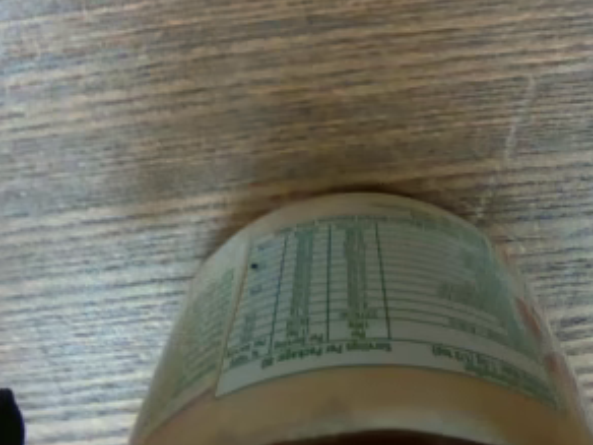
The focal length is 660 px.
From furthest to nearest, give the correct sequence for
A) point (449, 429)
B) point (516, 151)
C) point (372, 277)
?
point (516, 151) → point (372, 277) → point (449, 429)

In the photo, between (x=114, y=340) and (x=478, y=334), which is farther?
(x=114, y=340)

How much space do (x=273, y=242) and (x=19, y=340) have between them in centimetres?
6.3

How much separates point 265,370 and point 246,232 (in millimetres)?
37

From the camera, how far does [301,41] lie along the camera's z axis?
0.104 metres

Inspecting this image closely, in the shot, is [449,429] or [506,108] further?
[506,108]

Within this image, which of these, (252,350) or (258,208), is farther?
(258,208)

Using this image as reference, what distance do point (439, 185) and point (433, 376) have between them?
4.7 cm

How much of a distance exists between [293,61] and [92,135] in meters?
0.037

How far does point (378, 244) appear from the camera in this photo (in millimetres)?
97

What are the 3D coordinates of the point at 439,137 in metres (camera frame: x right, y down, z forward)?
(0.024, -0.014, 0.110)

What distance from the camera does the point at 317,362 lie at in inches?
3.04

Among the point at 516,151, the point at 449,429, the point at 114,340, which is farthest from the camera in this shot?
the point at 114,340

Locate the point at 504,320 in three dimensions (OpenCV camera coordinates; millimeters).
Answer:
(29, 13, 90)

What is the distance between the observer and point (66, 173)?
4.60 inches

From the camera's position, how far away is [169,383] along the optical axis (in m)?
0.089

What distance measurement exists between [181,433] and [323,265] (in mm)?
29

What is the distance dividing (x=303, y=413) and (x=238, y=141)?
0.178 feet

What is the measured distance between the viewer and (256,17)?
0.103m

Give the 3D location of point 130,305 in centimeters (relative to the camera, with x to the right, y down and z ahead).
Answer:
(-3.1, 1.6, 12.9)

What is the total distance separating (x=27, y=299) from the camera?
0.424ft

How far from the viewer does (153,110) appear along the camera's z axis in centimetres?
11.1

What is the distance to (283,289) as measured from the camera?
9.1 cm
